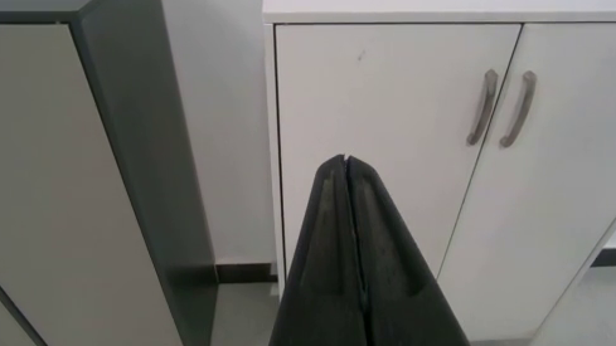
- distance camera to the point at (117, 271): 0.613 metres
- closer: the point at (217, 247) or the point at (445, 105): the point at (445, 105)
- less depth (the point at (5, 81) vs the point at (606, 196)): the point at (5, 81)
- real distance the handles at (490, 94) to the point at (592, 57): 0.110 metres
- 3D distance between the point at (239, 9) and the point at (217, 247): 0.577 metres
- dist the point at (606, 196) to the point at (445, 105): 0.302 metres
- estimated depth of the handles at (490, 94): 0.455 metres
